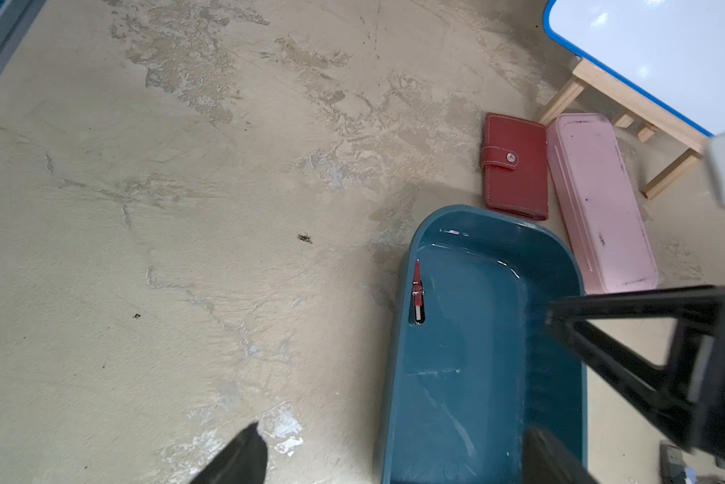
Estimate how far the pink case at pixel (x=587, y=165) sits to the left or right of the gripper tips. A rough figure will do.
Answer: 21 cm to the right
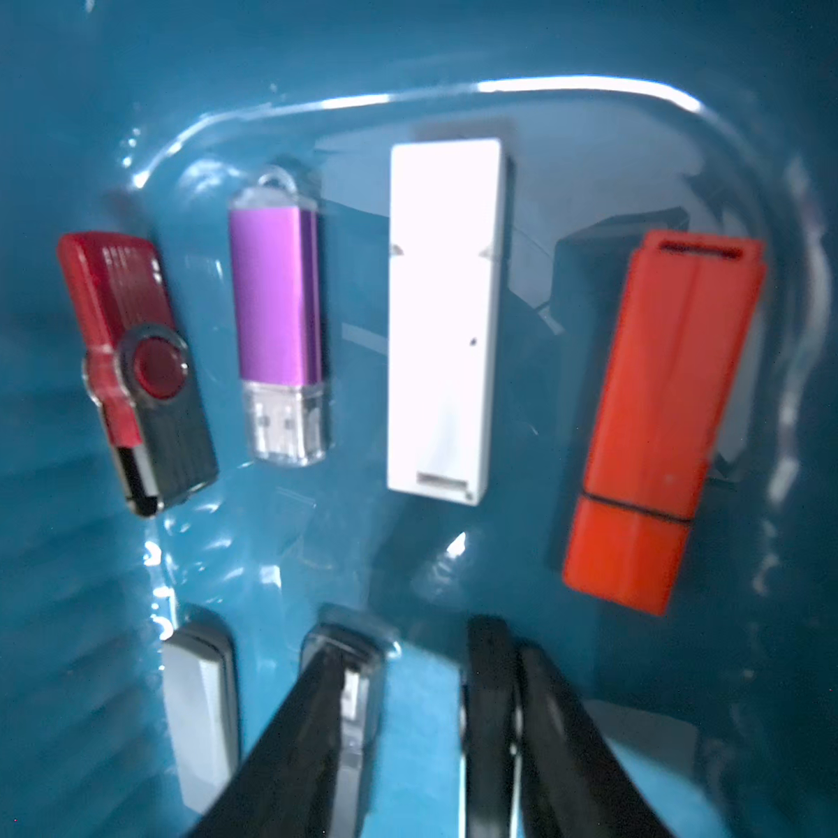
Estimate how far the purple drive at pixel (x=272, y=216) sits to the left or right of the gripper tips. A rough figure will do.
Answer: 3 cm to the left
